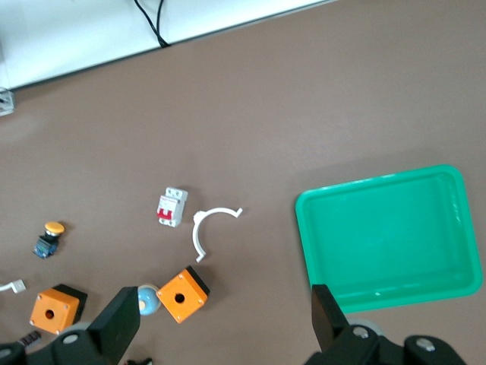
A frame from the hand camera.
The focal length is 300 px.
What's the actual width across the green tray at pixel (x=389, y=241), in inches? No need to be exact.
13 inches

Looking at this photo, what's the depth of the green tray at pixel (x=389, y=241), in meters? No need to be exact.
0.61 meters

